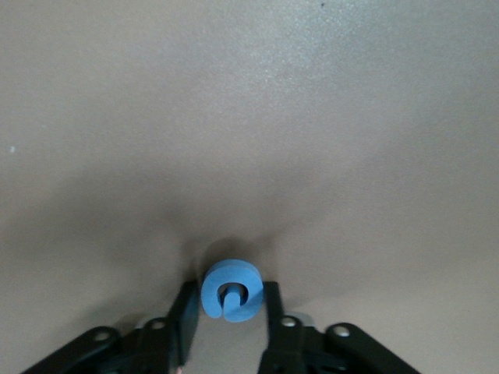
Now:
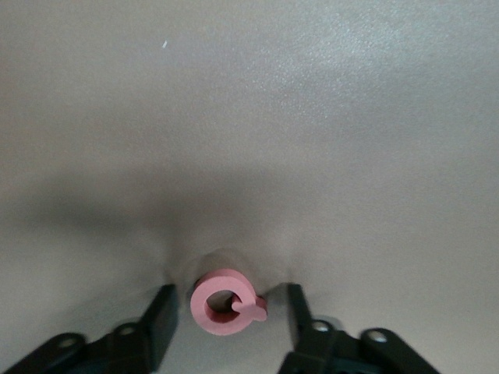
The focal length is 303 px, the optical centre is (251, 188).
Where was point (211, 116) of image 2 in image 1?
[75, 202]
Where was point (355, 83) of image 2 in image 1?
[200, 140]
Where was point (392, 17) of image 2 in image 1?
[215, 70]
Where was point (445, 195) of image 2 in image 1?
[323, 222]
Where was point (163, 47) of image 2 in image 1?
[10, 152]
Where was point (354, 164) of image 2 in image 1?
[223, 214]
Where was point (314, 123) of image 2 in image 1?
[172, 186]
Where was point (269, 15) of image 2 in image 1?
[98, 99]
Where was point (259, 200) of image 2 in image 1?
[144, 267]
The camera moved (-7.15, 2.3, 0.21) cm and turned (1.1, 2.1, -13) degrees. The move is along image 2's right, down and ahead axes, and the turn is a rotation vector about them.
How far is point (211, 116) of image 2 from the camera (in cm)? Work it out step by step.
In image 1: (75, 202)
Lens distortion: small
Without the rotation = (75, 202) rotated by (-1.1, -2.1, 13) degrees = (61, 166)
Disparity in x = 61 - 211 = -150 px
Pixels from centre = 61 - 251 = -190 px
Depth = (focal length · move right - pixels from centre · move ahead) / disparity = (303 · (-7.15) - (-190) · 0.21) / (-150) = (-2166.45 - (-39.9)) / (-150) = -2126.55 / (-150) = 14.2 cm
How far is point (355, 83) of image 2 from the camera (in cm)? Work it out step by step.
In image 1: (200, 140)
Lens distortion: small
Without the rotation = (200, 140) rotated by (-1.1, -2.1, 13) degrees = (200, 134)
Disparity in x = 200 - 355 = -155 px
Pixels from centre = 200 - 251 = -51 px
Depth = (focal length · move right - pixels from centre · move ahead) / disparity = (303 · (-7.15) - (-51) · 0.21) / (-155) = (-2166.45 - (-10.71)) / (-155) = -2155.74 / (-155) = 13.9 cm
